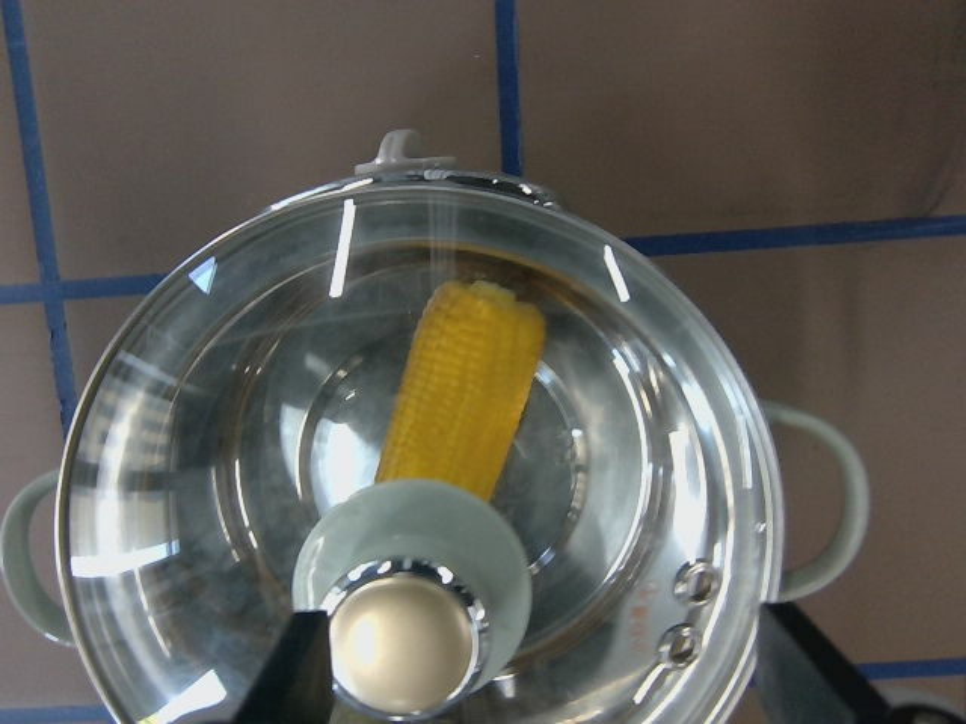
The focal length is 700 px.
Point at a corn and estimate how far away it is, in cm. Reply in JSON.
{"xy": [477, 343], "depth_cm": 25.9}
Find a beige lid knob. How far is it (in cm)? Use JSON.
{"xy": [400, 632], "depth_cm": 17.1}
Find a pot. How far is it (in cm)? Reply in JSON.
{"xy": [236, 408], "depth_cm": 28.1}
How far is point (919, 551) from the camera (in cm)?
36.6
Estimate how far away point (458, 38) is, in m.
0.332
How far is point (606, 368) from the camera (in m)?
0.298
